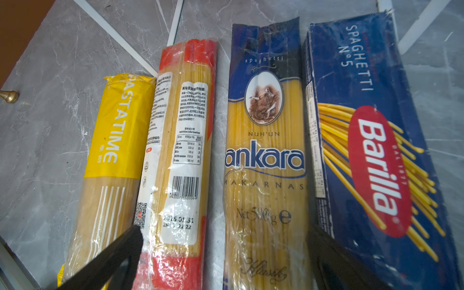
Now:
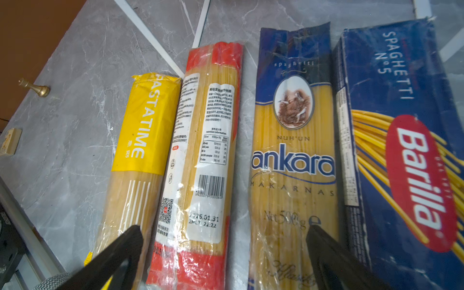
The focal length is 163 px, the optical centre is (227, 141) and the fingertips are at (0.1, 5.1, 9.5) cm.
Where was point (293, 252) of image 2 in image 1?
[265, 248]
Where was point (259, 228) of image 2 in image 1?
[232, 226]
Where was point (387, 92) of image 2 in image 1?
[349, 84]
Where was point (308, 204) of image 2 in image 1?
[279, 198]
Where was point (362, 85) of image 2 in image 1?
[327, 78]
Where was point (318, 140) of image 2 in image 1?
[288, 135]
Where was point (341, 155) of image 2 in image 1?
[311, 149]
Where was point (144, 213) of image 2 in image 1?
[118, 219]
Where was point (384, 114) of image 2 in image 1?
[346, 106]
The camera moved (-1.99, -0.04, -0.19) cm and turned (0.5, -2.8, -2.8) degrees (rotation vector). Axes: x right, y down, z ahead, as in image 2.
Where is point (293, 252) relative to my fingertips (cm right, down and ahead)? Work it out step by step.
Same point in image 1: (265, 248)
Lens distortion: small
Without the rotation = (265, 248) rotated by (-0.5, 2.8, 2.8) degrees = (268, 253)
Shift in x = 268 - 293 = -25 px
Pixels from centre = 268 - 227 = 41 px
Depth = (focal length * move right - pixels from centre * move ahead) / shift = (163 * (-1.99) - 41 * (-0.19)) / (-25) = (-324.37 - (-7.79)) / (-25) = -316.58 / (-25) = 12.7 cm
Right of the camera ≈ 5.2 cm
Down from the camera ≈ 8.1 cm
Offset = (right, down, depth) - fingertips = (5.2, 8.1, 12.7) - (0.1, 5.1, 9.5) = (5.1, 3.0, 3.2) cm
Is that point where the fingertips would close? no
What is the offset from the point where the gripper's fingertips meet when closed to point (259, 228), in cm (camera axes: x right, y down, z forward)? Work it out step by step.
Same point in image 1: (232, 226)
Lens distortion: small
Without the rotation = (232, 226) rotated by (-0.5, 2.8, 2.8) degrees = (236, 228)
Shift in x = 236 - 259 = -23 px
Pixels from centre = 236 - 227 = 9 px
Depth = (focal length * move right - pixels from centre * move ahead) / shift = (163 * (-1.99) - 9 * (-0.19)) / (-23) = (-324.37 - (-1.71)) / (-23) = -322.66 / (-23) = 14.0 cm
Right of the camera ≈ 2.8 cm
Down from the camera ≈ 6.9 cm
Offset = (right, down, depth) - fingertips = (2.8, 6.9, 14.0) - (0.1, 5.1, 9.5) = (2.7, 1.8, 4.5) cm
Is that point where the fingertips would close? no
